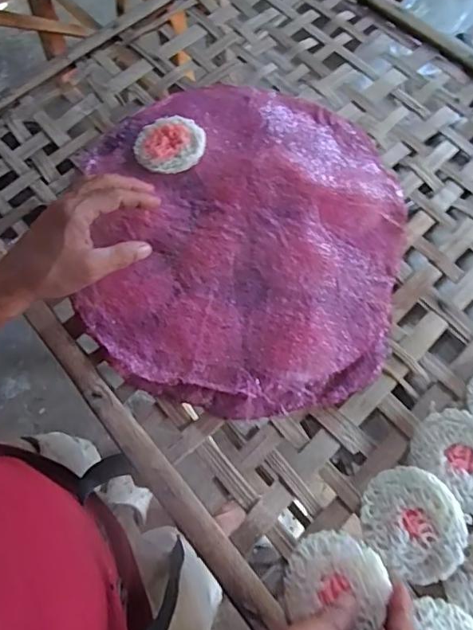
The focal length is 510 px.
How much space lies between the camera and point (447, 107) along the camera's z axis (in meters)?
0.581

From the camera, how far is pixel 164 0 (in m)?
0.618

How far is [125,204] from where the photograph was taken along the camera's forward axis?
17.08 inches

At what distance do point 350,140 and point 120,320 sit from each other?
0.322 metres

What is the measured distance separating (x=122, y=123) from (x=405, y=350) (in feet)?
1.299

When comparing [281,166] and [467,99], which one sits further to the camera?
[467,99]

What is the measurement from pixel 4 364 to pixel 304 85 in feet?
3.669

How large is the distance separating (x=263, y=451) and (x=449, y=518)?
151 mm

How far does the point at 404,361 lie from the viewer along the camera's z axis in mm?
491

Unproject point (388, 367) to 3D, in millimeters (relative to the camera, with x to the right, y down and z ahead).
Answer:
(138, 42, 488)

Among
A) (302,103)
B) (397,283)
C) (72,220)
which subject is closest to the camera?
(72,220)

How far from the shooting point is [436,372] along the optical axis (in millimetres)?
491

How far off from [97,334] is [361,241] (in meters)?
0.277

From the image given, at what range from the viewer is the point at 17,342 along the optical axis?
1.368m

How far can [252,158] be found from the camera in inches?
20.92

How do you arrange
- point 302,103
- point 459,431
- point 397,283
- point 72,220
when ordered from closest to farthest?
point 72,220
point 459,431
point 397,283
point 302,103

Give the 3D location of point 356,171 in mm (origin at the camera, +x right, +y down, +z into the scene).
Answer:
(129, -158, 534)

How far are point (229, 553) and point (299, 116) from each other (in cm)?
44.2

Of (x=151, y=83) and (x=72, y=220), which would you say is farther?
(x=151, y=83)

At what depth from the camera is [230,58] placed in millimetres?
601

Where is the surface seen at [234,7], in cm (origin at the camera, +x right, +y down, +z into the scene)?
(-0.3, -41.7, 62.4)

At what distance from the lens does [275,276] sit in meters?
0.499

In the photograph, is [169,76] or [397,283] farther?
[169,76]
